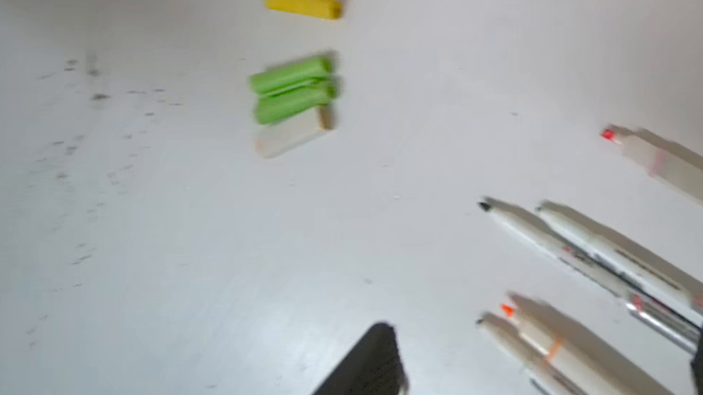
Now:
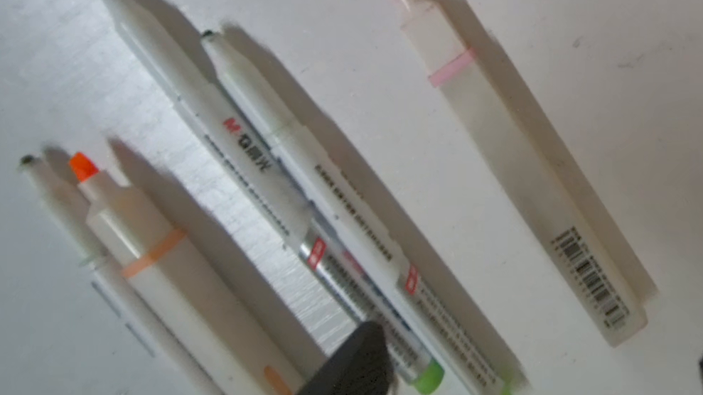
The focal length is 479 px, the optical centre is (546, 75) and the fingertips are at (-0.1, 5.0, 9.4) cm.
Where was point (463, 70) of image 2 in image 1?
[664, 159]
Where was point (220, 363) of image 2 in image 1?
out of view
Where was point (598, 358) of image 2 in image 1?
out of view
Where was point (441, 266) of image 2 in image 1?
out of view
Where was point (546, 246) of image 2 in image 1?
out of view
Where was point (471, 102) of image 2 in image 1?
[677, 174]
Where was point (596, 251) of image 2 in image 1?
out of view
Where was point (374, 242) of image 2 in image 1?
[665, 283]
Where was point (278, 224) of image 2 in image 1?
[611, 293]
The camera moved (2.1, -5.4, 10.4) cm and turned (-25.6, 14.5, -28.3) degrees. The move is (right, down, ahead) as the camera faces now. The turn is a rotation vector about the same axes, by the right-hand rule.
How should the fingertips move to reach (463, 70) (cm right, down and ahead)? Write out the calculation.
Same point in image 1: (664, 159)
Lens distortion: small, but non-square pixels can throw off triangulation
Estimated depth ≈ 12.3 cm
Right of the camera = (x - centre x) × depth / focal length = (463 - 546) × 12.3 / 479 = -2.1 cm
Down from the camera = (y - centre y) × depth / focal length = (70 - 75) × 12.3 / 479 = -0.1 cm
From the fingertips = (right, down, depth) - fingertips = (-2.1, -0.1, 12.3) - (-0.1, 5.0, 9.4) = (-2.0, -5.1, 2.9) cm
Is that point where the fingertips would close? no
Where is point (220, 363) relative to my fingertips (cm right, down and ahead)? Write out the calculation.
Same point in image 1: out of view, so can't triangulate
Estimated depth ≈ 12.9 cm
Right of the camera ≈ -8.8 cm
Down from the camera ≈ 7.3 cm
From the fingertips = (right, down, depth) - fingertips = (-8.8, 7.3, 12.9) - (-0.1, 5.0, 9.4) = (-8.7, 2.3, 3.5) cm
Is that point where the fingertips would close? no
